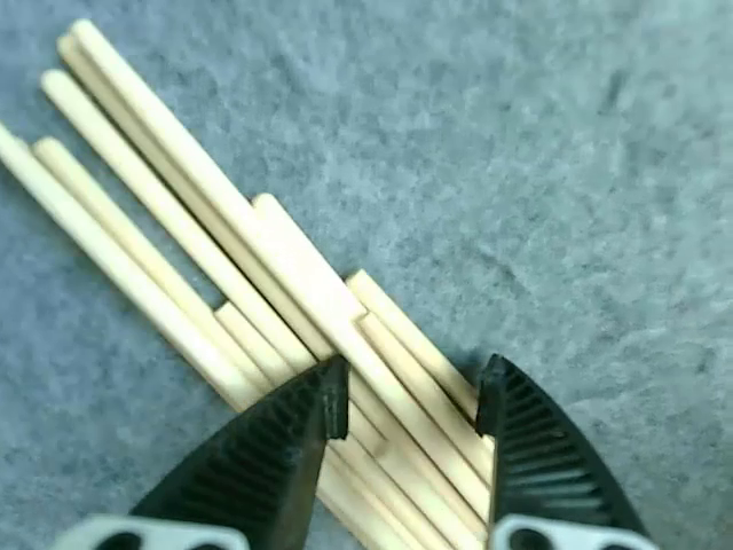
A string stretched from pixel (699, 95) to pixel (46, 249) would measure 15 centimetres.
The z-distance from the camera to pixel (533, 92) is 11 centimetres.
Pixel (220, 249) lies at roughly 12 centimetres from the camera.
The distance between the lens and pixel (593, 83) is 11 centimetres.
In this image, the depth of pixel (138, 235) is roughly 11 centimetres.
